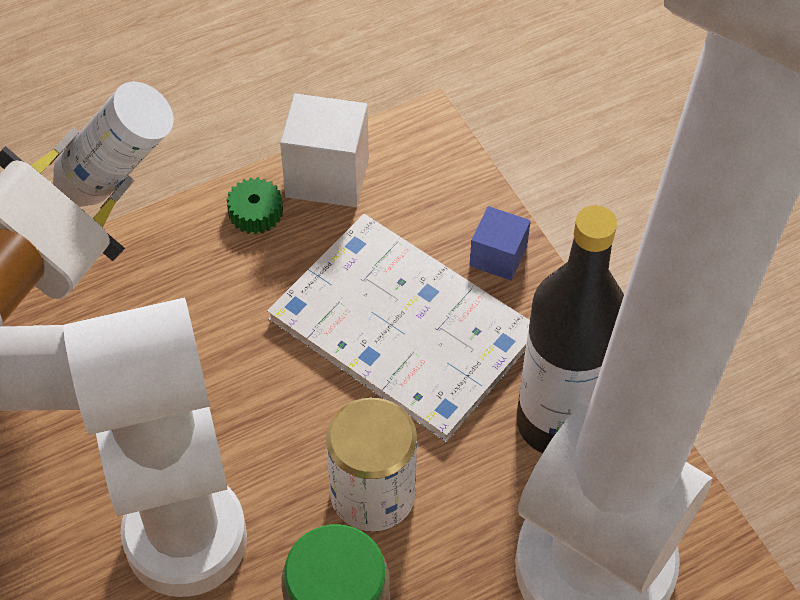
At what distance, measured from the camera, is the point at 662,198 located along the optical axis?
88.3 cm

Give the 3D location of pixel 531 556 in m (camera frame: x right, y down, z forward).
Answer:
(0.108, 0.212, 1.229)

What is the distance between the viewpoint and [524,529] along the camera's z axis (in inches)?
48.95

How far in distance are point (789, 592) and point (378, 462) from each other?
1.205ft

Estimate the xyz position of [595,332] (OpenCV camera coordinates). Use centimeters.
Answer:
(15.2, 2.5, 115.6)

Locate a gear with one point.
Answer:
(254, 205)

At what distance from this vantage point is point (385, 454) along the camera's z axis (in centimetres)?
119.6

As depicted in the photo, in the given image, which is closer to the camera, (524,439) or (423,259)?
(524,439)

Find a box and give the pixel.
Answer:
(325, 150)

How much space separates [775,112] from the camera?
2.578 feet

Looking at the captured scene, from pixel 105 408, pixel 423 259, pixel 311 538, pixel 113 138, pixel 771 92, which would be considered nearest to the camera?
pixel 771 92

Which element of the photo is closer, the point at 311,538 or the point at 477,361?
the point at 311,538

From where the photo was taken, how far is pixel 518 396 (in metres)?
1.352

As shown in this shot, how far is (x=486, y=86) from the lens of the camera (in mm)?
2518

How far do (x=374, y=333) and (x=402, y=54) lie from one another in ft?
4.164

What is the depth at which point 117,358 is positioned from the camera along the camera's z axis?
1.000 m

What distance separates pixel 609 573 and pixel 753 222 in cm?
41.2

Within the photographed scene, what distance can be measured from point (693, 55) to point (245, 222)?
1.340 m

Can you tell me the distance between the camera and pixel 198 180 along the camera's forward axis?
2.406 m
